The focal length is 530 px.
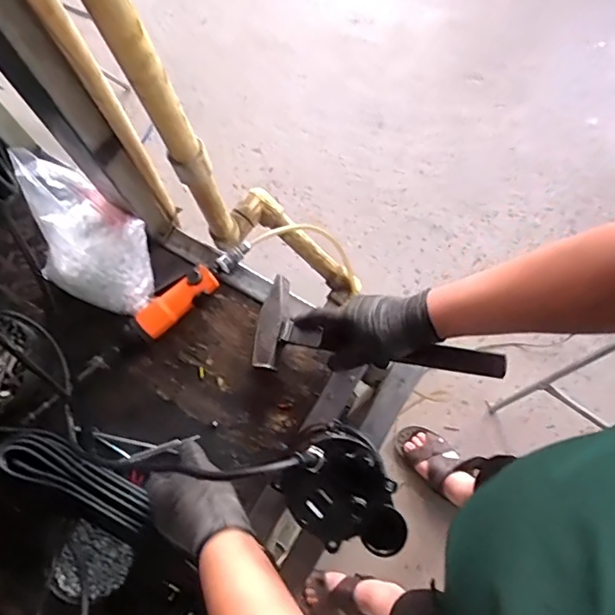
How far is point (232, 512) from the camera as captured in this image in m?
0.49

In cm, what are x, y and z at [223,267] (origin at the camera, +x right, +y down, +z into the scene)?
(-11.5, -5.5, 72.2)

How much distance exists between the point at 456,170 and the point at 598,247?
134.6 centimetres

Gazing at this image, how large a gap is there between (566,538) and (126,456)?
518 millimetres

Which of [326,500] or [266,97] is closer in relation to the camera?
[326,500]

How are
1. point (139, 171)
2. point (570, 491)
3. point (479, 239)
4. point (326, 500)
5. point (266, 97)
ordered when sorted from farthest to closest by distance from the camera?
point (266, 97) > point (479, 239) > point (139, 171) > point (326, 500) > point (570, 491)

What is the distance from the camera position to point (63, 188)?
64.2 centimetres

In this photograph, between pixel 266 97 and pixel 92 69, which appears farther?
pixel 266 97

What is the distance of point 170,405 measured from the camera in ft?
2.30

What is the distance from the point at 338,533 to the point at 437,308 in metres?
0.25

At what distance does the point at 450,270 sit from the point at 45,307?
118.0cm

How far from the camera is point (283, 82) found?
5.926 ft

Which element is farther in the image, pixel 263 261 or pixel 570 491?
pixel 263 261

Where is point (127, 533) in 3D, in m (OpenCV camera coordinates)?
(-0.205, 0.257, 0.599)

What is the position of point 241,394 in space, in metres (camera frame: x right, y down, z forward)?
(-0.088, 0.116, 0.705)

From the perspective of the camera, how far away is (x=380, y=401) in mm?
700

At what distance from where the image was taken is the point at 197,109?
5.602ft

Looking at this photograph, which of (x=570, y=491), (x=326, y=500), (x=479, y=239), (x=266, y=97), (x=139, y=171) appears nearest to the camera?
(x=570, y=491)

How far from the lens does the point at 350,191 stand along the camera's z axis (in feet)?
5.51

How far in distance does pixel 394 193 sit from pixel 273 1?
872mm

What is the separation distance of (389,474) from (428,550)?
21.6 cm

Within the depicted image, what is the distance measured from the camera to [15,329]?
0.72 meters

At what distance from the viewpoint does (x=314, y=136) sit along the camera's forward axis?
5.666ft
